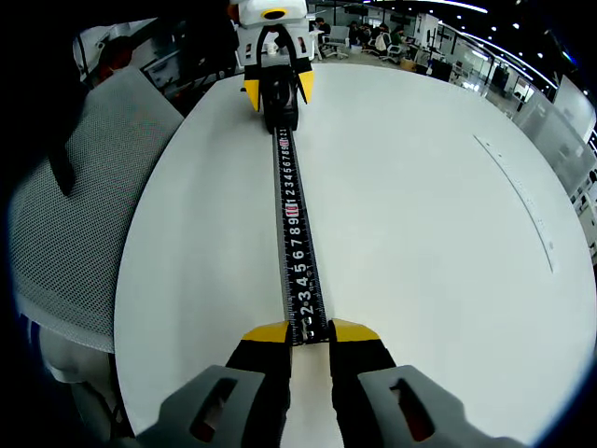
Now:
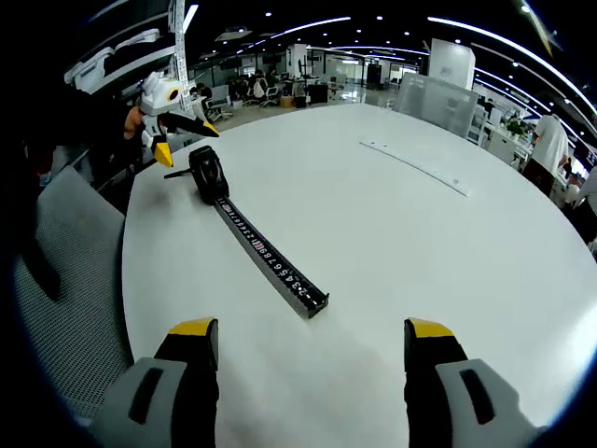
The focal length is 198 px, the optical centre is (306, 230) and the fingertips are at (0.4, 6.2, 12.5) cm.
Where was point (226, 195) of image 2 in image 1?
[291, 128]
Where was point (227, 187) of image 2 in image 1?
[296, 118]
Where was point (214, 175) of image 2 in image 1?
[282, 100]
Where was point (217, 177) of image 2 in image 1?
[287, 104]
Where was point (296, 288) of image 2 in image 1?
[298, 288]
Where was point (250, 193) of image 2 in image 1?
[323, 136]
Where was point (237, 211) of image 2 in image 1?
[293, 151]
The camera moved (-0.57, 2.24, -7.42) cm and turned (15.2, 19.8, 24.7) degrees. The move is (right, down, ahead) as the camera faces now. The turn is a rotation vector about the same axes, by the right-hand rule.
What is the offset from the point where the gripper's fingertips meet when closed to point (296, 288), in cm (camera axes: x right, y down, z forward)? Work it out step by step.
Same point in image 1: (298, 288)
Lens distortion: small
With the camera's turn undone = (298, 288) rotated by (-15.2, -19.8, -24.7) degrees = (266, 369)
Shift in y = 369 - 288 = 81 px
Pixels from centre = 369 - 230 = 139 px
Depth = (focal length × move down - pixels from centre × move ahead) / shift = (198 × 2.24 - 139 × (-7.42)) / 81 = (443.52 - (-1031.38)) / 81 = 1474.9 / 81 = 18.2 cm
Right of the camera ≈ -0.9 cm
Down from the camera ≈ 5.5 cm
Offset = (right, down, depth) - fingertips = (-0.9, 5.5, 18.2) - (0.4, 6.2, 12.5) = (-1.3, -0.7, 5.7) cm
Is that point where the fingertips would close? no
